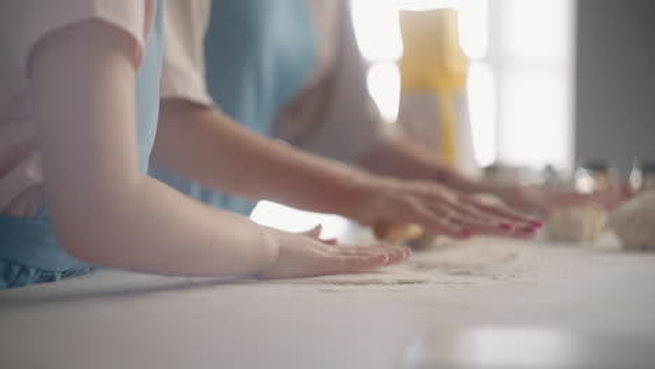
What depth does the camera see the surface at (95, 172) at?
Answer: 66.9 cm.
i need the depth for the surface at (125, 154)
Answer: 67.8 cm.
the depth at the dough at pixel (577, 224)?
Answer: 105.2 cm.
